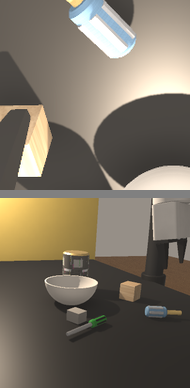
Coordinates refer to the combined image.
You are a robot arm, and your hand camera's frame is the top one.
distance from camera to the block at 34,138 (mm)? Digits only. 295
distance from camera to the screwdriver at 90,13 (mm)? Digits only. 218
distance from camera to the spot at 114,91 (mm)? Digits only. 293
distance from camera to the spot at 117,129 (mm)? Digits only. 325
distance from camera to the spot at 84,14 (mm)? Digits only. 218
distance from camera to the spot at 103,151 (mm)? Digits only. 349
